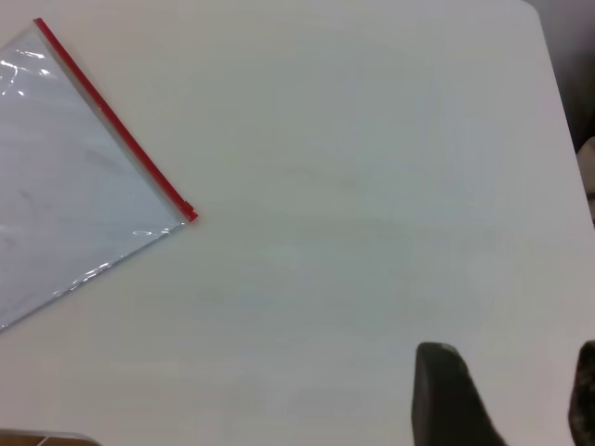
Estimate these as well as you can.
### Depth of the spot at [31, 251] from the viewer (mm)?
524

### Depth estimate for the spot at [72, 264], please. [mm]
517

### Distance from the spot at [204, 97] to the spot at [277, 41] (mm)?
121

### what depth is the spot at [517, 41] at
[mm]
683

### Estimate the camera's range to the spot at [218, 336]. [mm]
484

### Could you estimate how far the spot at [277, 41] is from the camera (mm)?
675

